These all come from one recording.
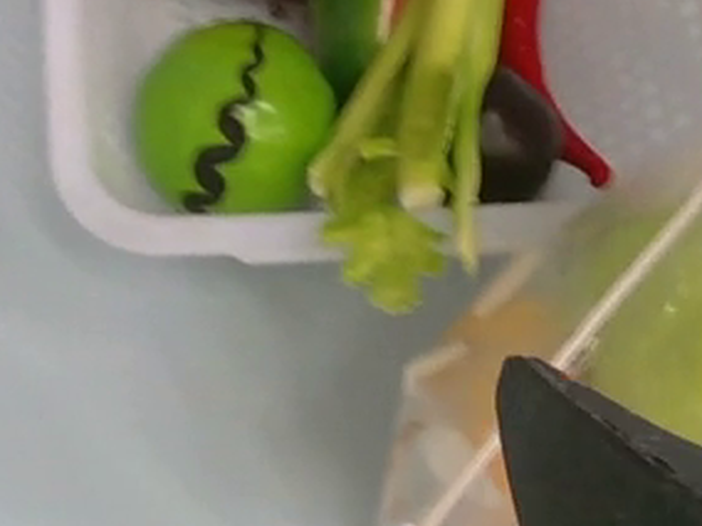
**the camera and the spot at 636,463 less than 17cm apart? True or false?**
true

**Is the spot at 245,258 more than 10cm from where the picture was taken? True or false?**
true

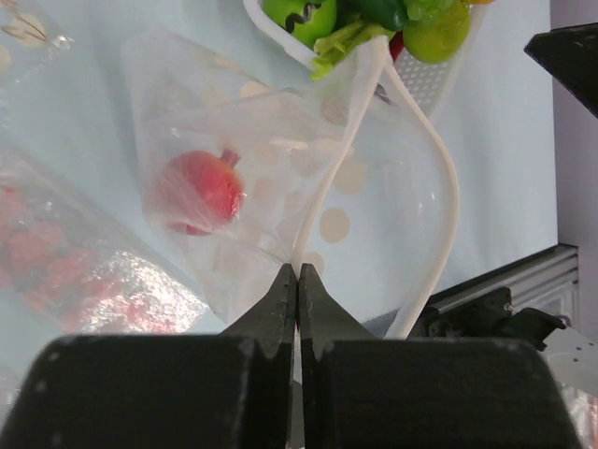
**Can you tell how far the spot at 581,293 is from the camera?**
From the lens, the spot at 581,293 is about 77cm away.

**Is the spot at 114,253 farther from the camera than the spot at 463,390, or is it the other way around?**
Comparing the spot at 463,390 and the spot at 114,253, the more distant object is the spot at 114,253.

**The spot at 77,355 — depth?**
The spot at 77,355 sits 3cm from the camera.

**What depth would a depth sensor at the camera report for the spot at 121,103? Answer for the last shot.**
The estimated depth of the spot at 121,103 from the camera is 38cm.

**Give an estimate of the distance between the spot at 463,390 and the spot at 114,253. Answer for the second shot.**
The real-world distance between the spot at 463,390 and the spot at 114,253 is approximately 43cm.

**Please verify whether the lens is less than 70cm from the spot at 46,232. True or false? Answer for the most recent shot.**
true

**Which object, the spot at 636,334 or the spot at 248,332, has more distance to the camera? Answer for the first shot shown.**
Of the spot at 636,334 and the spot at 248,332, the camera is farther from the spot at 248,332.

